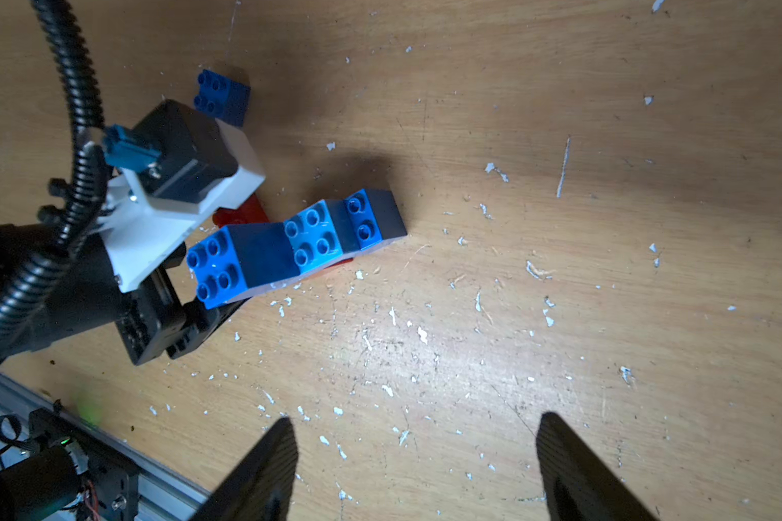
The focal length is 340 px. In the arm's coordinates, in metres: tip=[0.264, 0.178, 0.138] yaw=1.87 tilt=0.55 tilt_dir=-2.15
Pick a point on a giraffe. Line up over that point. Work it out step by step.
Giraffe: pixel (305, 240)
Spot straight below the gripper: (487, 315)
Gap right in the image ≈ -0.093 m
Gap up in the image ≈ 0.045 m
Image right, in the arm's axes = (cos(yaw), sin(yaw)) = (cos(1.87), sin(1.87)) = (-0.295, 0.956)
Image up, in the arm's axes = (-sin(yaw), cos(yaw)) = (-0.956, -0.295)
Move = gap right · image right + gap up · image up = -0.093 · (-0.295, 0.956) + 0.045 · (-0.956, -0.295) = (-0.016, -0.102) m
Target = tip + move = (0.264, 0.178) + (-0.016, -0.102) = (0.248, 0.076) m
Distance to move = √((-0.016)² + (-0.102)²) = 0.103 m
Lined up before moving (within 0.02 m)? 0.103 ≥ 0.02, so no
